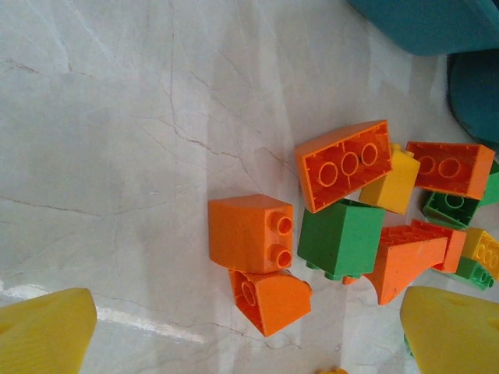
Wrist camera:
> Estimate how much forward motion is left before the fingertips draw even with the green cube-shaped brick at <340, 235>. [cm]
6.4 centimeters
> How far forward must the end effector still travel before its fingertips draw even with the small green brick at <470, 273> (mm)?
105 millimeters
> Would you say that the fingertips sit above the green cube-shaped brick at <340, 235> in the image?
no
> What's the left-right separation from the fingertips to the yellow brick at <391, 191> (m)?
right 0.094 meters
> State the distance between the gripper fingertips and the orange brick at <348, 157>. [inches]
4.3 inches
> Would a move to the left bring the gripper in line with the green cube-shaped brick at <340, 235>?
no
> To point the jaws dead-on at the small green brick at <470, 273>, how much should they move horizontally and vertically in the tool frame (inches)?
right 6.6 inches, then down 3.3 inches
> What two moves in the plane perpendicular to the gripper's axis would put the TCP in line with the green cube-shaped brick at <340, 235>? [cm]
right 4.9 centimeters, then down 2.0 centimeters
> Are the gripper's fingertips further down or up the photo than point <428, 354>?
up
